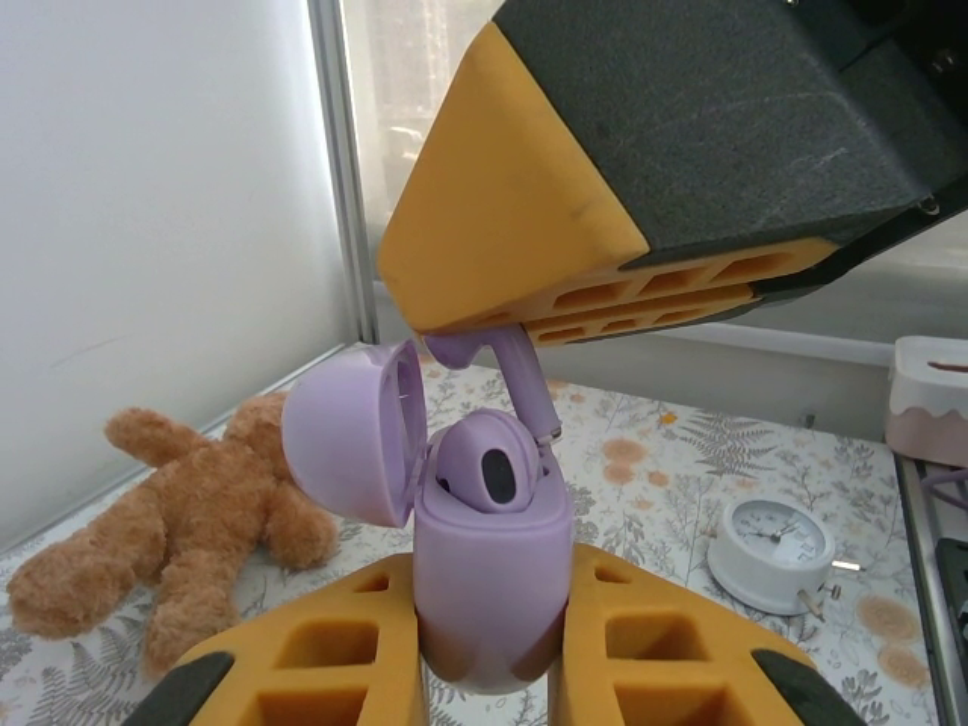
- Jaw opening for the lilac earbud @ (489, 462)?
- 0.013 meters
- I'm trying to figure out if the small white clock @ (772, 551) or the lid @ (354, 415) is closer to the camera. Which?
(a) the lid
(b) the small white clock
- (a) the lid
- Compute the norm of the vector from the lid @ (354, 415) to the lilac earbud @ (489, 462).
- 0.017 meters
